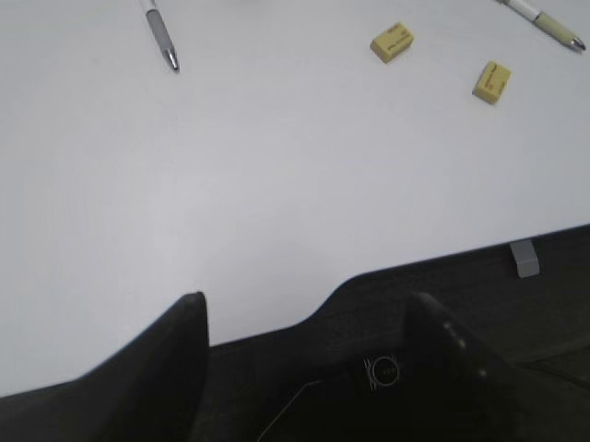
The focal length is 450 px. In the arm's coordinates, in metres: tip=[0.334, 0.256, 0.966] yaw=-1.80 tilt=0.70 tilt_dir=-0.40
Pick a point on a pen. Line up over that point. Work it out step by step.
Pen: at (537, 14)
Going straight down, the gripper lands at: (236, 352)
Offset right in the picture ≈ 0.246 m
Offset up in the picture ≈ 0.297 m
Picture right, in the arm's axes = (cos(yaw), sin(yaw)) = (cos(-1.80), sin(-1.80)) = (-0.227, -0.974)
Picture up, in the arm's axes = (-sin(yaw), cos(yaw)) = (0.974, -0.227)
Move = offset right × picture right + offset up × picture up = 0.246 × (-0.227, -0.974) + 0.297 × (0.974, -0.227) = (0.233, -0.307) m
New position = tip + move = (0.334, 0.256) + (0.233, -0.307) = (0.567, -0.051) m
Length of the move = √(0.233² + (-0.307)²) = 0.385 m
Lined up before the move (within 0.02 m)? 0.385 ≥ 0.02, so no
